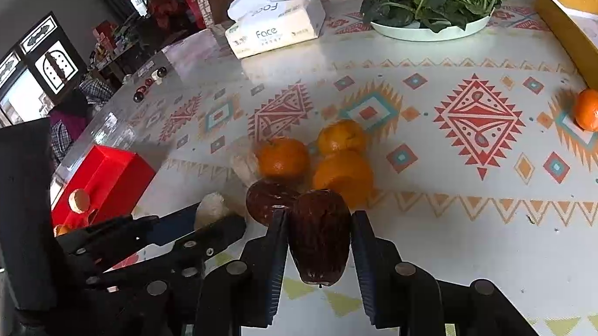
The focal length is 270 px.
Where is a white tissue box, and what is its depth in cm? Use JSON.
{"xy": [290, 21], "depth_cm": 33.6}
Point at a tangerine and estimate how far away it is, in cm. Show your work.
Pixel: (343, 172)
Edges: (320, 162), (371, 190)
Size in the image = √((371 − 320)² + (190 − 162)²) = 58 px
True size ≈ 3.3 cm
Distance from the camera = focal length × true size / size in the image = 270 × 3.3 / 58 = 15.4 cm
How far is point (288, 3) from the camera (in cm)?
33.9
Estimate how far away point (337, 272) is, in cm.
10.6
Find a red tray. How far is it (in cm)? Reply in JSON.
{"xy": [111, 190], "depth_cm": 22.2}
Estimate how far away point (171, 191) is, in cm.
24.0
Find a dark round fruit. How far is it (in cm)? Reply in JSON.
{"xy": [266, 196], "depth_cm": 15.6}
